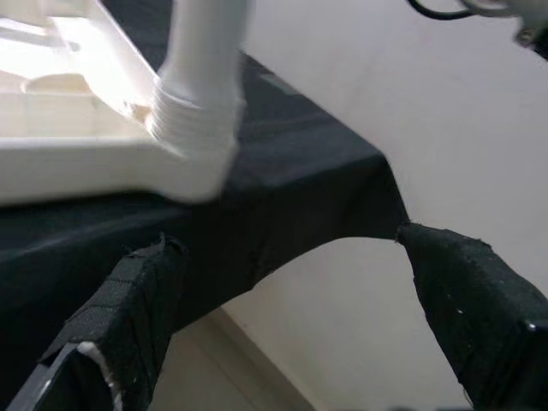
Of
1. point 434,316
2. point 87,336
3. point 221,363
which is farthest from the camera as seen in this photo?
point 221,363

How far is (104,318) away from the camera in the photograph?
0.213ft

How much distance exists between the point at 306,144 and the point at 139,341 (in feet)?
1.106

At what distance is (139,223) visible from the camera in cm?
22.4

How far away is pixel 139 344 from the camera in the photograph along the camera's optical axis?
7.4 cm

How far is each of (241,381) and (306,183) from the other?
0.713m

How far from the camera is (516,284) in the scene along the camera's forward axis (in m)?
0.069

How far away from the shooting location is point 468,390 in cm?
7.3

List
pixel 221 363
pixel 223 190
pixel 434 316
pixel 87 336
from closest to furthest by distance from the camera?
pixel 87 336 → pixel 434 316 → pixel 223 190 → pixel 221 363

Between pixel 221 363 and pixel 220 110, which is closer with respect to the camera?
pixel 220 110

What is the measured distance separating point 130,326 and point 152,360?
0.046 feet

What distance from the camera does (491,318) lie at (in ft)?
0.224

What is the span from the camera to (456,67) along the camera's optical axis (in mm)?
455

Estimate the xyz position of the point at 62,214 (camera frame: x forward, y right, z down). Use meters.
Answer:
(0.207, -0.127, 0.004)

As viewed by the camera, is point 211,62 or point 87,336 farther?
point 211,62

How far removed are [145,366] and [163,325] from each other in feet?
0.036

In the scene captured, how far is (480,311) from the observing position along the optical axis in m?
0.071

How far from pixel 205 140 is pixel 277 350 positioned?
80.9 cm

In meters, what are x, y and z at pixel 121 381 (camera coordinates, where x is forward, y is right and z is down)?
(0.067, -0.030, 0.033)

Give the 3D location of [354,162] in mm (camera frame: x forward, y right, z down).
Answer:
(411, 92, -53)

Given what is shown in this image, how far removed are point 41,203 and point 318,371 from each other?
0.805 m

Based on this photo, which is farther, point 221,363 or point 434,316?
point 221,363

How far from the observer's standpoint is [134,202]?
0.232 metres
